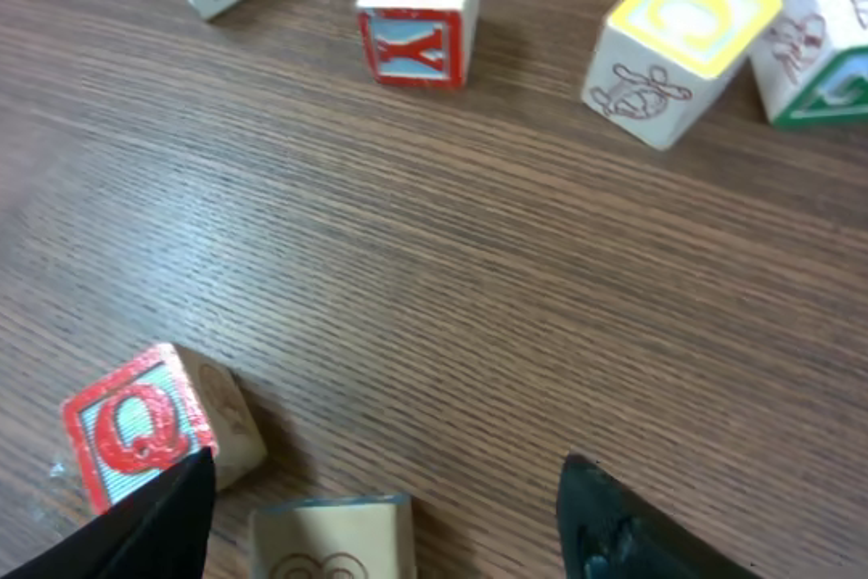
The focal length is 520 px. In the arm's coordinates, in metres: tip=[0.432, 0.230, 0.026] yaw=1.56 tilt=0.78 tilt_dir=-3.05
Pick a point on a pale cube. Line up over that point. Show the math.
Pale cube: at (335, 537)
Going straight down, the gripper lands at: (401, 478)
Error right in the picture ≈ -0.010 m
Error up in the picture ≈ -0.010 m
Picture right, in the arm's axes = (cos(yaw), sin(yaw)) = (cos(1.56), sin(1.56)) = (0.011, 1.000)
Picture up, in the arm's axes = (-sin(yaw), cos(yaw)) = (-1.000, 0.011)
Move = error right × picture right + error up × picture up = -0.010 × (0.011, 1.000) + (-0.010) × (-1.000, 0.011) = (0.010, -0.010) m
Target = tip + move = (0.432, 0.230) + (0.010, -0.010) = (0.442, 0.220) m
Length of the move = √(0.010² + (-0.010)²) = 0.014 m
Lined up before the move (within 0.02 m)? 0.014 < 0.02, so yes
